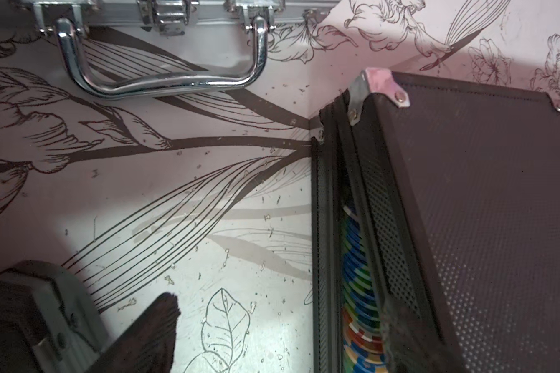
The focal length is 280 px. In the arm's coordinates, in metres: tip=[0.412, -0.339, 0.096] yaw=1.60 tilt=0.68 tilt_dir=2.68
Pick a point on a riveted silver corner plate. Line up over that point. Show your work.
Riveted silver corner plate: pixel (375, 79)
Going straight down, the gripper lands at: (234, 256)
Gap right in the picture ~ 0.056 m
Gap up in the picture ~ 0.088 m
Picture right, in the arm's axes = (cos(yaw), sin(yaw)) = (cos(1.60), sin(1.60)) = (-0.029, 1.000)
Picture up, in the arm's axes = (-sin(yaw), cos(yaw)) = (-1.000, -0.029)
Move = gap right * picture right + gap up * picture up = 0.056 * (-0.029, 1.000) + 0.088 * (-1.000, -0.029) = (-0.090, 0.053) m
Goal = tip + move = (0.412, -0.339) + (-0.090, 0.053) = (0.322, -0.286) m
Length of the move = sqrt((-0.090)**2 + 0.053**2) = 0.104 m
Lined up already (within 0.02 m)? 0.104 >= 0.02, so no
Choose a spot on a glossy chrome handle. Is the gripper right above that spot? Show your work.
Glossy chrome handle: pixel (169, 84)
Going straight down, the gripper lands at: (234, 256)
Gap right in the picture ~ -0.040 m
Gap up in the picture ~ 0.092 m
Picture right, in the arm's axes = (cos(yaw), sin(yaw)) = (cos(1.60), sin(1.60)) = (-0.029, 1.000)
Picture up, in the arm's axes = (-sin(yaw), cos(yaw)) = (-1.000, -0.029)
Move = gap right * picture right + gap up * picture up = -0.040 * (-0.029, 1.000) + 0.092 * (-1.000, -0.029) = (-0.091, -0.043) m
Goal = tip + move = (0.412, -0.339) + (-0.091, -0.043) = (0.321, -0.382) m
Length of the move = sqrt((-0.091)**2 + (-0.043)**2) = 0.101 m
Lined up (within 0.02 m)? 0.101 >= 0.02, so no
